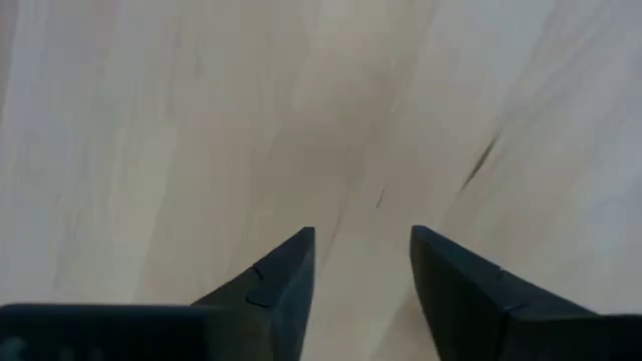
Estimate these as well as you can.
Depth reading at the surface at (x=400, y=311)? About 172 millimetres.
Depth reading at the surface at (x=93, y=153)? About 160 millimetres.
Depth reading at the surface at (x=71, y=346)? About 37 millimetres.
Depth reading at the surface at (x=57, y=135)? About 160 millimetres.
